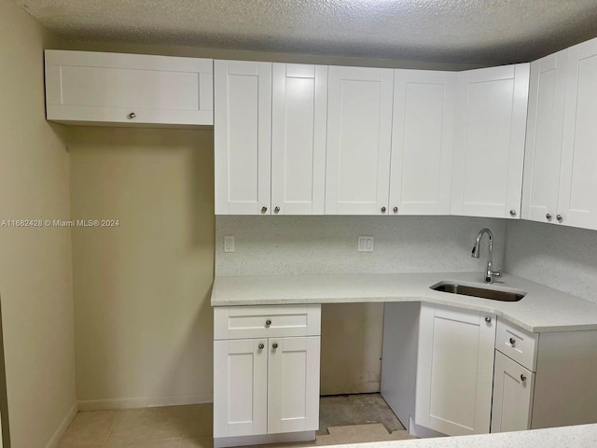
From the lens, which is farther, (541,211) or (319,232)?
(319,232)

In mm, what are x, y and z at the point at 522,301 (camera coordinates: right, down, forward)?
(1283, 440, 2275)

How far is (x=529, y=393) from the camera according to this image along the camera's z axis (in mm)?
1946

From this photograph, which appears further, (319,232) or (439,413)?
(319,232)

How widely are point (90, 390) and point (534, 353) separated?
9.01ft

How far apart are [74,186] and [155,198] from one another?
508mm

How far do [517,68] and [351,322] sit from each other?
1972 mm

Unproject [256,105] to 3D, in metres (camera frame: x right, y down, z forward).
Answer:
(-0.24, -0.70, 2.35)

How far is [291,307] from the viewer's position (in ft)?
7.45

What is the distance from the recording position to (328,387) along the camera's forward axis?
9.75 feet

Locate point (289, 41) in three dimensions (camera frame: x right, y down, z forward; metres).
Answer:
(-0.05, -1.12, 2.44)

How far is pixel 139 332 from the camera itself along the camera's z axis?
275 cm

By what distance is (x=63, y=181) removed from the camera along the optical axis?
2.50m

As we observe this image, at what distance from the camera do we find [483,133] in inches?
96.9

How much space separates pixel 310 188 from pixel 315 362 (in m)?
1.04

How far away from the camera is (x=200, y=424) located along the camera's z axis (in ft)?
8.61

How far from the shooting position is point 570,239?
94.3 inches

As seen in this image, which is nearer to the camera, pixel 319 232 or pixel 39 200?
pixel 39 200

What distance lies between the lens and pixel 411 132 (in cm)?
251

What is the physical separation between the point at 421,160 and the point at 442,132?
0.22 meters

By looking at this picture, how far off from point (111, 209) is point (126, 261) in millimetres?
364
